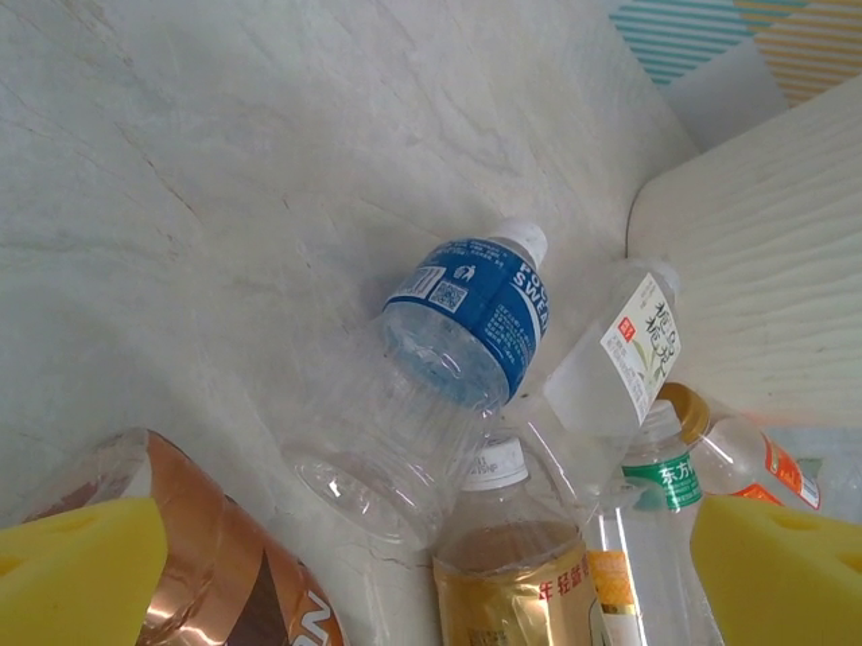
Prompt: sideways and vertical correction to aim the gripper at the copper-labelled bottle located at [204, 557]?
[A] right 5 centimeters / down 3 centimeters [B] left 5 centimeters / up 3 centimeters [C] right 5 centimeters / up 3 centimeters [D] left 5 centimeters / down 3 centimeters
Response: D

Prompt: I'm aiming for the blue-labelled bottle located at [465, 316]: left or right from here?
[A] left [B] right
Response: B

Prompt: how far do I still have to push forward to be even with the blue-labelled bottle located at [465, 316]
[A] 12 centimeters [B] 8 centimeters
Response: A

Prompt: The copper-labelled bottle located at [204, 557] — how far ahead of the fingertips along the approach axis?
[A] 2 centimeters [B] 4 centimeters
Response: A

